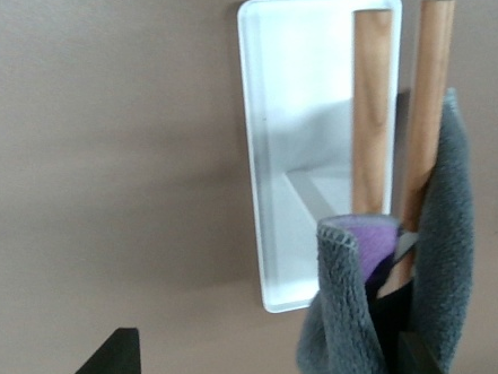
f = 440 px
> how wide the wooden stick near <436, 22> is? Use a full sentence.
The width across the wooden stick near <436, 22> works out to 1.5 cm.
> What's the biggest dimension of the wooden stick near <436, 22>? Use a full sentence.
Physically, the wooden stick near <436, 22> is about 11.8 cm in length.
